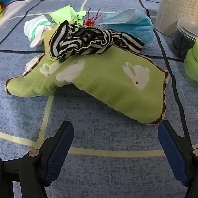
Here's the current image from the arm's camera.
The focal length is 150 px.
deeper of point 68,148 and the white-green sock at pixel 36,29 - the white-green sock at pixel 36,29
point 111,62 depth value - 158 millimeters
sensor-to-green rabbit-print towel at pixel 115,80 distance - 144 millimeters
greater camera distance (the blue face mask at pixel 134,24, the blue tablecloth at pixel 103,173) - the blue face mask
